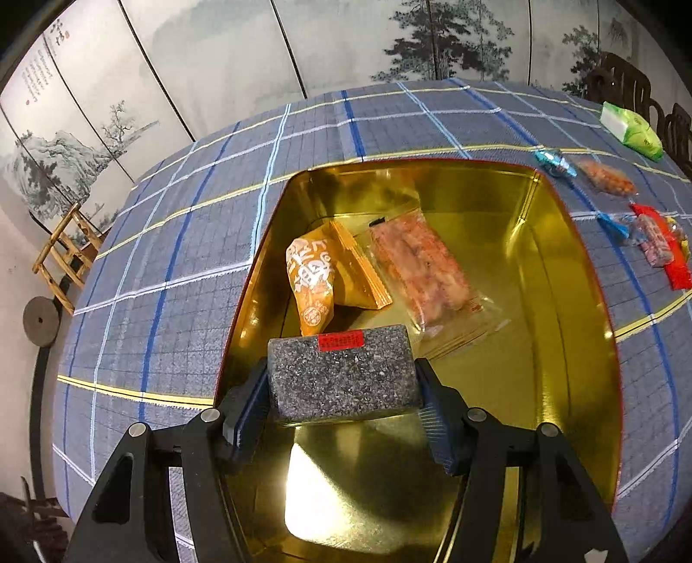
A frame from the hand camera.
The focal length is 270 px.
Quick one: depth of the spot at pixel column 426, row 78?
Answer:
70.3 cm
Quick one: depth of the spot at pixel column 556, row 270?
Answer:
12.6 cm
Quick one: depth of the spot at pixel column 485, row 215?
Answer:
17.5 cm
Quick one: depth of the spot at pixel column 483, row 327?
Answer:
13.9 cm
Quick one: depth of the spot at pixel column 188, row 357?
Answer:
17.1 cm
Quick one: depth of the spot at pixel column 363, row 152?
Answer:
24.9 cm
